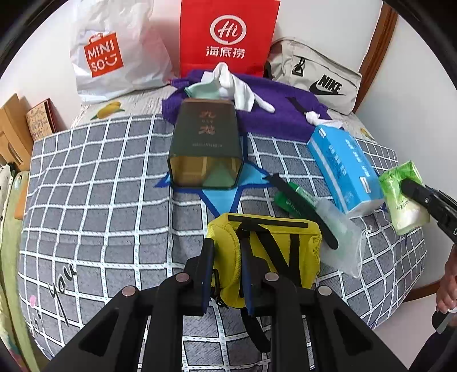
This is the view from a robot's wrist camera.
Which side should I shove the blue tissue pack from, right or left, so it slides out of the frame across the closer side edge?
Answer: left
For the longest reach from an image edge to the blue tissue pack, should the arm enter from the left or right edge?
Answer: left
